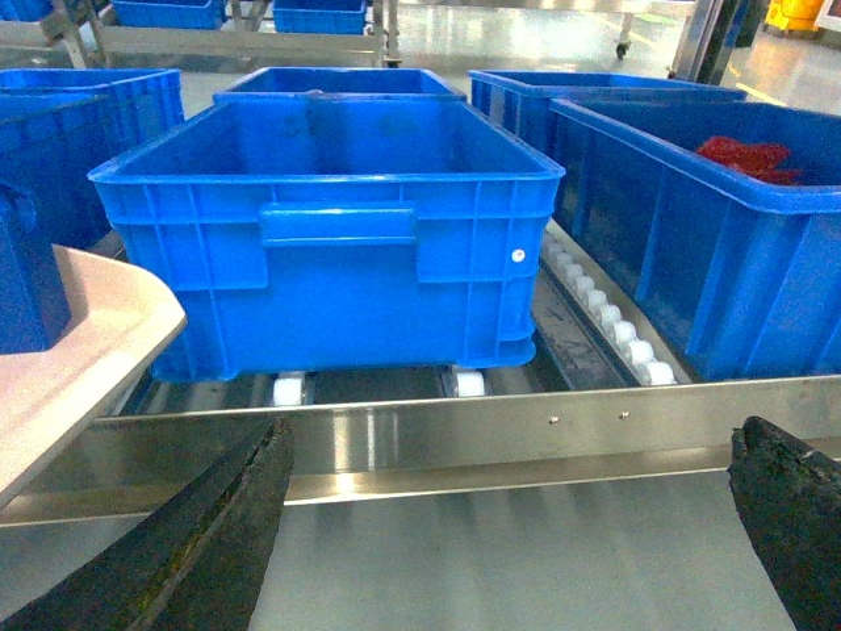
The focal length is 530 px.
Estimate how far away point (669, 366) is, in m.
0.459
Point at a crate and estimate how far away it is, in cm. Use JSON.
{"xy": [322, 233], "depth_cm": 34.6}
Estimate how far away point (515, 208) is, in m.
0.373
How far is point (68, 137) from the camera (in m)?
0.601
